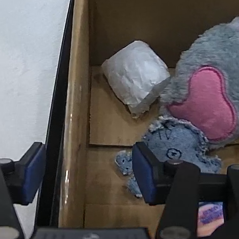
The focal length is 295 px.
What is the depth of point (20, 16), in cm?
29.0
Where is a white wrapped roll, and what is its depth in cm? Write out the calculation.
Pixel: (137, 76)
Edges: (116, 53), (156, 98)
Span in pixels = √((156 − 116)² + (98 − 53)²) = 60 px
Physical span ≈ 4.3 cm
Depth = focal length × physical span / span in pixels = 295 × 4.3 / 60 = 21.1 cm
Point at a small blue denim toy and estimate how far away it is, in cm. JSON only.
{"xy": [176, 145], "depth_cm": 17.8}
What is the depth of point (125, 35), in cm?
20.6
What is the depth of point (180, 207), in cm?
7.1
